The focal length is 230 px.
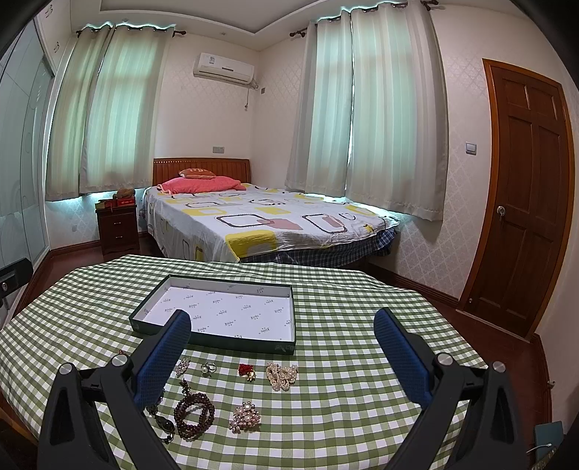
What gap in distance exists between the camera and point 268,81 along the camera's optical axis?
2.653 metres

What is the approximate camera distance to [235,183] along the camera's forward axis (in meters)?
2.505

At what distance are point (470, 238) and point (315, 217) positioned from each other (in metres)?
1.201

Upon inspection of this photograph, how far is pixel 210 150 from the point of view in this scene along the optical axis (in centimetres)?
274.7

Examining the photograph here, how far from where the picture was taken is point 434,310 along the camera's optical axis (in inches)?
20.62

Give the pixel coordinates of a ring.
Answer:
(208,369)

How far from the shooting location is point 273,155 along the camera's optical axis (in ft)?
9.105

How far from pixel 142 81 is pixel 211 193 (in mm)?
1703

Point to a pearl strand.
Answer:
(281,375)

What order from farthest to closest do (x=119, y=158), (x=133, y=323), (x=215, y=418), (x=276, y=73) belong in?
(x=276, y=73) → (x=119, y=158) → (x=133, y=323) → (x=215, y=418)

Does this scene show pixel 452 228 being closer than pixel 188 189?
Yes

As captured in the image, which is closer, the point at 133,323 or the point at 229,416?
the point at 229,416

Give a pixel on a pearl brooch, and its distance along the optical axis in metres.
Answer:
(245, 417), 0.226 metres

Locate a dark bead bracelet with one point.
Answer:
(194,415)

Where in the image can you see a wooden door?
(528, 195)

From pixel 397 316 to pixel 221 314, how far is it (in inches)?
16.84

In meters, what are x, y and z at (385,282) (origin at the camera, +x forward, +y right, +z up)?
(1.843, 0.854, -0.405)

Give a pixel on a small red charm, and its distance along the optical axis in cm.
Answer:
(246,371), 31.2 cm

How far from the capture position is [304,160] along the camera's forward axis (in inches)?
89.80

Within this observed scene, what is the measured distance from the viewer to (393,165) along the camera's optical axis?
1.586 meters

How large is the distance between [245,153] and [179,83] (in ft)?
4.716

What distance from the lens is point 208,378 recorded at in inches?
11.40

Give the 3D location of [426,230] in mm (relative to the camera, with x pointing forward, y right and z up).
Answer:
(1548, 1077, 53)
